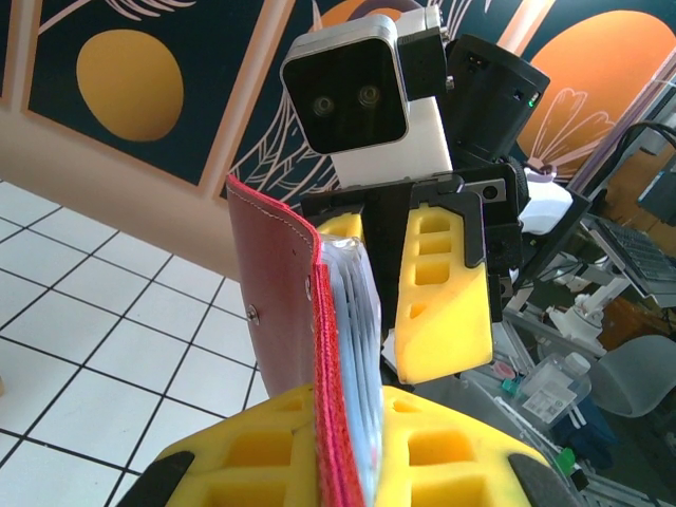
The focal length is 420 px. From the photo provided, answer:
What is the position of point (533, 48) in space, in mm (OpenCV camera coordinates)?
(309, -325, 646)

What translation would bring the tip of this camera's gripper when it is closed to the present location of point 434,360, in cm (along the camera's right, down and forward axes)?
(2.7, -0.4, 2.6)

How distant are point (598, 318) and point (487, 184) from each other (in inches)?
53.50

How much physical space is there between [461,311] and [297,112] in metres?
0.097

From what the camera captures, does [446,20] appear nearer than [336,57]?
No

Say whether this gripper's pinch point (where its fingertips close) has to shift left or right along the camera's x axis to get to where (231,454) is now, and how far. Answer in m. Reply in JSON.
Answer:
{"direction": "left", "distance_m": 0.019}

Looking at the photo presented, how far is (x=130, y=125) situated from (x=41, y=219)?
0.696ft

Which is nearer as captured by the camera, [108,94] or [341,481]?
[341,481]

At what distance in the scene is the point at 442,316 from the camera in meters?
0.119

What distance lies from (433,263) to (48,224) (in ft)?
2.376

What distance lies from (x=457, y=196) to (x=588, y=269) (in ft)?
2.642

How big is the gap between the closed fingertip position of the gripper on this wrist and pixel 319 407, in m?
0.031

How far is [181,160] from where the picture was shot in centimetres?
74.7

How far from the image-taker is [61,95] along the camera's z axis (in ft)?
2.304

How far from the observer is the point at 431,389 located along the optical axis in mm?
797

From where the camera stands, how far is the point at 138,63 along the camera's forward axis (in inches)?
26.66

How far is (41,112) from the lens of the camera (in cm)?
71.5

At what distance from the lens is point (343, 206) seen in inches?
7.26

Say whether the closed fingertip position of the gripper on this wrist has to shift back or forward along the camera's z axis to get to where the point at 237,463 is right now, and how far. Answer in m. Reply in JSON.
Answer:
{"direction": "back", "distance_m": 0.024}

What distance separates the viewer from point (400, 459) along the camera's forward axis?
0.062 m

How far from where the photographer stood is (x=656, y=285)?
674 mm

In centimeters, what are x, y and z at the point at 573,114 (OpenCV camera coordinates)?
(39.4, -23.5, 68.8)

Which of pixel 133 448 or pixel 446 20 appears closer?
pixel 133 448

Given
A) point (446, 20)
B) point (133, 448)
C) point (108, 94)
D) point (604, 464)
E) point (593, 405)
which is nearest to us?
point (133, 448)

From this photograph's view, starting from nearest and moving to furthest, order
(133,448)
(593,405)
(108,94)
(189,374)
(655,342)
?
(133,448) → (189,374) → (108,94) → (593,405) → (655,342)

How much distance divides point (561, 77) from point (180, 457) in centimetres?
78.2

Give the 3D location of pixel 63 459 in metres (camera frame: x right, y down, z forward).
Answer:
(-0.265, 0.199, 0.402)
